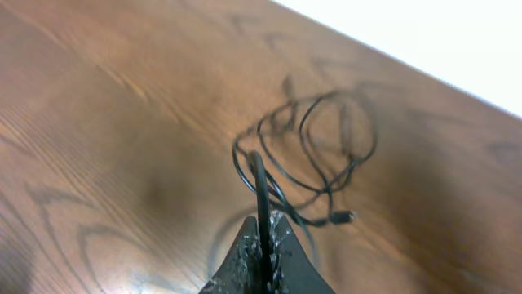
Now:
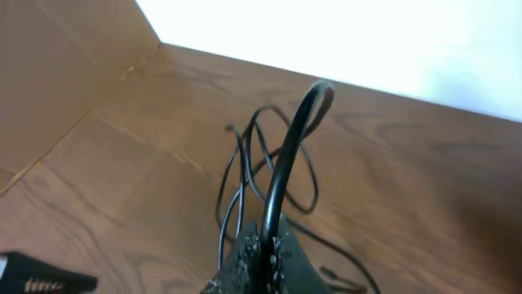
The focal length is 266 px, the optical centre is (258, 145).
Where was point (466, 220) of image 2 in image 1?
[424, 191]
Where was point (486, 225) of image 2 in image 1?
[440, 199]
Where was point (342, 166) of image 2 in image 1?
[314, 119]
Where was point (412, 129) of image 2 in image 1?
[390, 92]
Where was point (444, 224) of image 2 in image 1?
[405, 194]
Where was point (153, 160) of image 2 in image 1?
[77, 73]
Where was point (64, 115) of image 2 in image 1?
out of view
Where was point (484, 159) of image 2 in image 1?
[451, 135]
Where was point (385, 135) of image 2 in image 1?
[363, 93]
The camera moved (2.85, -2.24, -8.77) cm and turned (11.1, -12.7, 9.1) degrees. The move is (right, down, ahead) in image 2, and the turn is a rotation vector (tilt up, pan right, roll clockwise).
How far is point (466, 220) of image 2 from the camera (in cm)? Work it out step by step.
Same point in image 1: (424, 191)
Lens distortion: small
Without the rotation = (424, 191) rotated by (-11.1, 12.7, -9.1) degrees = (545, 222)
Shift in x = 545 - 466 = 79 px
Pixels from centre = 545 - 258 = 287 px
Depth = (focal length * move right - pixels from centre * move ahead) / shift = (266 * 2.85 - 287 * (-8.77)) / 79 = (758.1 - (-2516.99)) / 79 = 3275.09 / 79 = 41.5 cm
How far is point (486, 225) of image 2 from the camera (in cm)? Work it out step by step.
Same point in image 1: (440, 199)
Lens distortion: small
Without the rotation = (440, 199) rotated by (-11.1, 12.7, -9.1) degrees = (573, 230)
Shift in x = 573 - 486 = 87 px
Pixels from centre = 573 - 258 = 315 px
Depth = (focal length * move right - pixels from centre * move ahead) / shift = (266 * 2.85 - 315 * (-8.77)) / 87 = (758.1 - (-2762.55)) / 87 = 3520.65 / 87 = 40.5 cm
